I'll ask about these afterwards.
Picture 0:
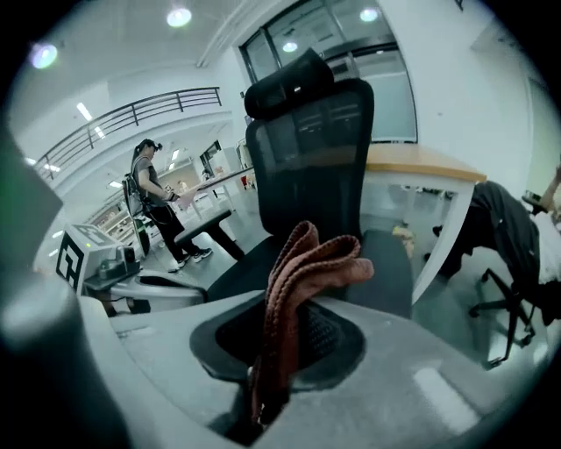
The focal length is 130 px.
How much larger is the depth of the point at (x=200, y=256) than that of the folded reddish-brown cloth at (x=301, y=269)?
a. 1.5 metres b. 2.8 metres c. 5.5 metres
a. 1.5 metres
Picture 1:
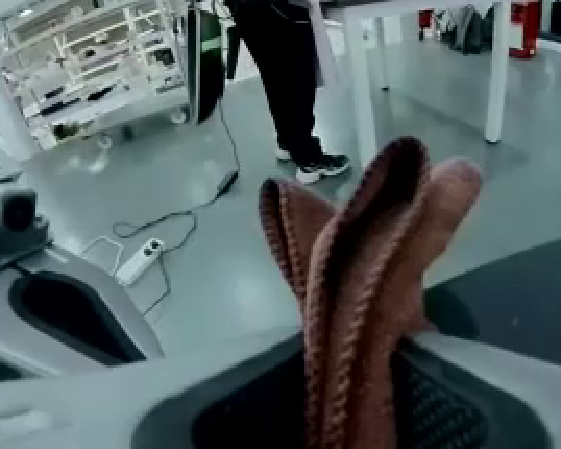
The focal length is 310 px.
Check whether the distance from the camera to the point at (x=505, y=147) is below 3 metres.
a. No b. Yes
b. Yes
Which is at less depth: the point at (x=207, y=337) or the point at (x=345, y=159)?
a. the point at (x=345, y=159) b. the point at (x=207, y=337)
b. the point at (x=207, y=337)
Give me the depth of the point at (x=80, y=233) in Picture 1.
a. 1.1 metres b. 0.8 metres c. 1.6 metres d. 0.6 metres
c. 1.6 metres
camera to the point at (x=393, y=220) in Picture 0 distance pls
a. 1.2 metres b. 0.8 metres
a. 1.2 metres
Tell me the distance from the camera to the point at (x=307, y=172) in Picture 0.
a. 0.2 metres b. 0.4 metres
b. 0.4 metres
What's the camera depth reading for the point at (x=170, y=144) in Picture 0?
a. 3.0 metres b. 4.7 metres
a. 3.0 metres
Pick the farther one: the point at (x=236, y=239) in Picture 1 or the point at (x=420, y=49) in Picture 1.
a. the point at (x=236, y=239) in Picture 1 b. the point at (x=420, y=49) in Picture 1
b. the point at (x=420, y=49) in Picture 1
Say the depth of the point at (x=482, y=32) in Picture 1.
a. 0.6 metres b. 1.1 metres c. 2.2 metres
c. 2.2 metres
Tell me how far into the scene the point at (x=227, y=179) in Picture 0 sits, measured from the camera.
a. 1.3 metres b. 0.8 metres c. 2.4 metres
a. 1.3 metres
